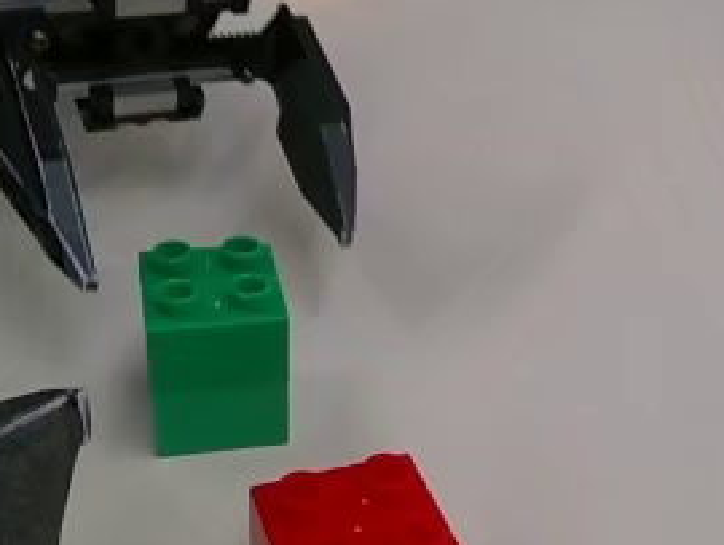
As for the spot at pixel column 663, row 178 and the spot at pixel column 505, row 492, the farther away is the spot at pixel column 663, row 178.
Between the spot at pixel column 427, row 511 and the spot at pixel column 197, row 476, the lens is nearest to the spot at pixel column 427, row 511.
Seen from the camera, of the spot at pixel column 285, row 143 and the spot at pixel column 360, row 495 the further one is the spot at pixel column 285, row 143.
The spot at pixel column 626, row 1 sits 509 millimeters from the camera.
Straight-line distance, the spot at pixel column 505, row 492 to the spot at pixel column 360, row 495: 64 millimeters.
